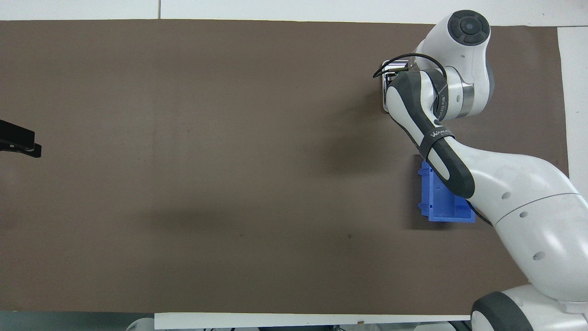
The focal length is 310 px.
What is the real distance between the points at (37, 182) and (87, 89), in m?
0.283
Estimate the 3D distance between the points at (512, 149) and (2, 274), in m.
1.389
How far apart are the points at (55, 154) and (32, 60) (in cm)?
28.0
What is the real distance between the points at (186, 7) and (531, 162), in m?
0.898
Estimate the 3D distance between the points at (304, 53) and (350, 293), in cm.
66.2
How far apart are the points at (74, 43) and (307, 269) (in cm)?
89.6
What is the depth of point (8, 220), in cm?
83.4
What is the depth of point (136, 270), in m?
0.816
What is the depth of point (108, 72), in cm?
87.6
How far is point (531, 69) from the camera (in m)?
0.880
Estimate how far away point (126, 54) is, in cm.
87.8
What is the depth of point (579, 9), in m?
0.889
